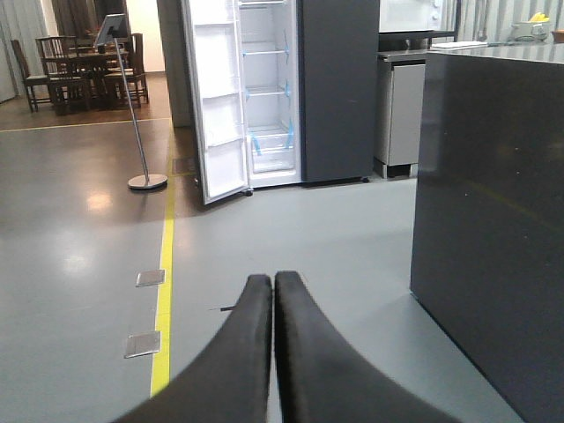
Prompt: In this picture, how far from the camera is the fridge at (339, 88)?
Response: 2.62 metres.

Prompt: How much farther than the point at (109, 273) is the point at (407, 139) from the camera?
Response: 0.90 metres.

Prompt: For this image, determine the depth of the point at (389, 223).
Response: 2.26 metres.

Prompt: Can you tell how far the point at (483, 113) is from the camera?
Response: 1.15 metres.

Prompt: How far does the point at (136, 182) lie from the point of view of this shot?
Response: 3.01 metres.

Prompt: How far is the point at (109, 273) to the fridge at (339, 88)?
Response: 1.65 metres.

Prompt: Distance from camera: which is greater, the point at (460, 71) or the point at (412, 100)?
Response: The point at (412, 100).

